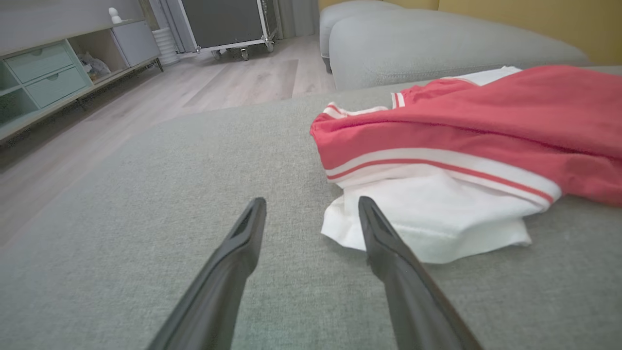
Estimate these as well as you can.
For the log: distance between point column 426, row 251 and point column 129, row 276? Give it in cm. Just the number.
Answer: 18.1
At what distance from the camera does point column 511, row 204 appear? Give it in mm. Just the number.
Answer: 130
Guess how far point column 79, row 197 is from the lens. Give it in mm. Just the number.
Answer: 237
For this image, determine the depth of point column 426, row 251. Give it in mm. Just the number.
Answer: 125
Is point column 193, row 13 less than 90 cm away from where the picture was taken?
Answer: No
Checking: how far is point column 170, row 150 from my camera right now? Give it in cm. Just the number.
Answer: 27.6
